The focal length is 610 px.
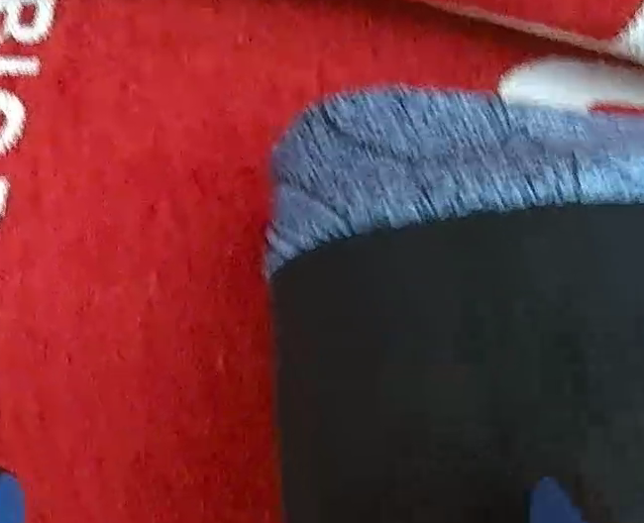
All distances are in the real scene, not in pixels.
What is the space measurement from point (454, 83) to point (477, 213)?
12.8 centimetres

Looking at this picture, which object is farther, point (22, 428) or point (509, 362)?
point (22, 428)

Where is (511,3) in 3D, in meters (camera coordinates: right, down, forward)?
(0.075, -0.100, 0.215)

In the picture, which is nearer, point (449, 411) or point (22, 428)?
point (449, 411)

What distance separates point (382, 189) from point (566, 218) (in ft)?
0.153

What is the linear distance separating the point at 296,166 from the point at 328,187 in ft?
0.044

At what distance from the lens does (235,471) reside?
19.5cm

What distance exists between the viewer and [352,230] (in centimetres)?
15.1

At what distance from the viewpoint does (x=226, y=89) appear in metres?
0.236

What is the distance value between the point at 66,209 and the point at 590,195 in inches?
6.94

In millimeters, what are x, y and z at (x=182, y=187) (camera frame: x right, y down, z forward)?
(-51, -28, 222)

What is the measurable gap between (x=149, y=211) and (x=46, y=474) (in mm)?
102

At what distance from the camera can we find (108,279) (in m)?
0.208

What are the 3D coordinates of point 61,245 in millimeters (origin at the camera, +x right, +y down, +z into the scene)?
(-94, -7, 210)

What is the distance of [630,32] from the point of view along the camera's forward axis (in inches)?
8.60

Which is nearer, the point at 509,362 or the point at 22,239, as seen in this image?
the point at 509,362

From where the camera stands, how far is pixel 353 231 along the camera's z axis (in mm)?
150

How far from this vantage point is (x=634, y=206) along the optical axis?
0.146m

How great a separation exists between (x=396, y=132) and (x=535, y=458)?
9.0 centimetres

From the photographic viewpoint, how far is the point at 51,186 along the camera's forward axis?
21.5 centimetres

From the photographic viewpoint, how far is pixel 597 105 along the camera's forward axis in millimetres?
259
